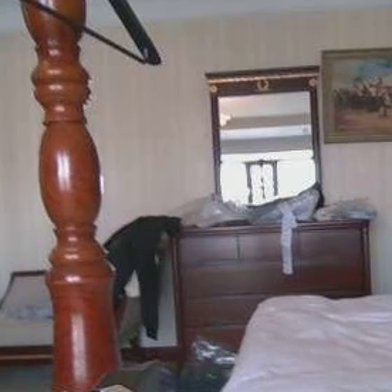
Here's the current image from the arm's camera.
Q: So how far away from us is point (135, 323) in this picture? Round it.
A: around 3.1 metres
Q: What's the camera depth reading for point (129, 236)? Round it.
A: around 3.1 metres
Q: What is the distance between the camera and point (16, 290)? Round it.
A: around 3.9 metres
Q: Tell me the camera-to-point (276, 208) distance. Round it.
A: around 3.3 metres
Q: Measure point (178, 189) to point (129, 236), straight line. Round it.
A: around 0.9 metres
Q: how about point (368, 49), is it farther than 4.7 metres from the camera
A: no
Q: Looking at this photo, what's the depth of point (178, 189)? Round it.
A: around 3.8 metres
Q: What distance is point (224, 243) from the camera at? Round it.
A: around 3.3 metres
